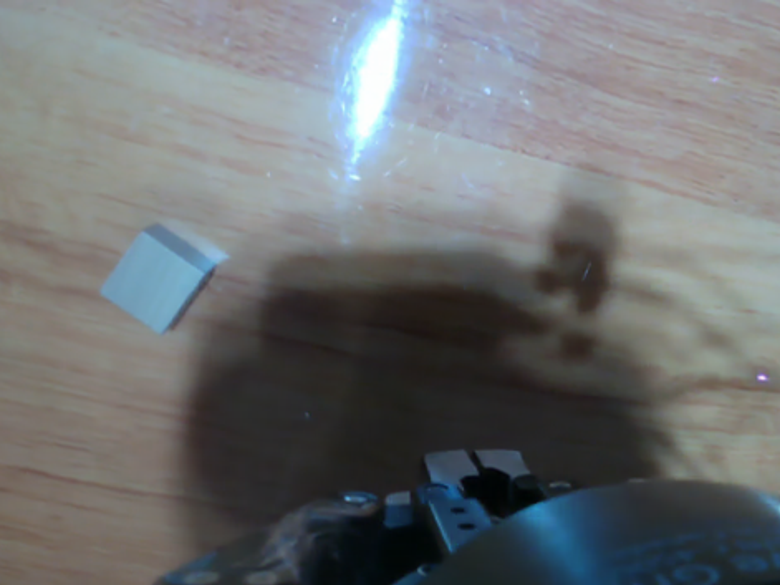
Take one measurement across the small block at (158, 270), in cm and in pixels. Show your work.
Actual size ≈ 3.0 cm
Edge pixels: (128, 249), (192, 295)
Size in pixels = √((192 − 128)² + (295 − 249)²) = 79 px
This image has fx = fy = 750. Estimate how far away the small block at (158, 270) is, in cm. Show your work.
Depth = focal length × actual size / size in pixels = 750 × 3.0 / 79 = 28.5 cm
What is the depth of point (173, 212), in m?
0.311
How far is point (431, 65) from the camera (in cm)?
30.0
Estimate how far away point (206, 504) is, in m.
0.334
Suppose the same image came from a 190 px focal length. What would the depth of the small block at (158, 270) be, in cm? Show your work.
Depth = focal length × actual size / size in pixels = 190 × 3.0 / 79 = 7.2 cm
